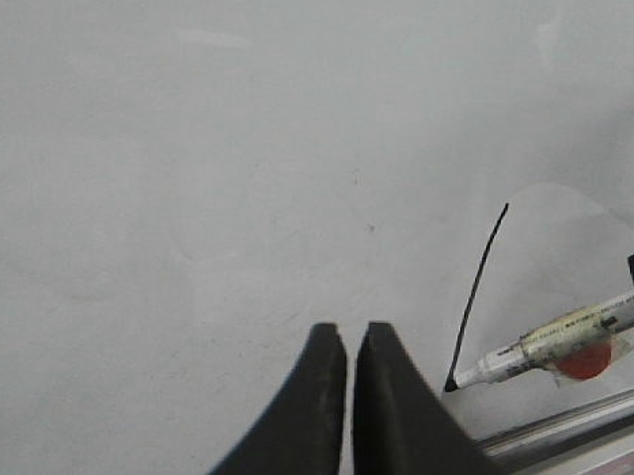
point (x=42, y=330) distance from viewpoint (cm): 20.7
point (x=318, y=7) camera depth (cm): 21.2
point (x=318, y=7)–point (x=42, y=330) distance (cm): 13.0
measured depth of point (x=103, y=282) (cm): 21.1
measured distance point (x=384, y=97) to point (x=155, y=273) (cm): 10.0
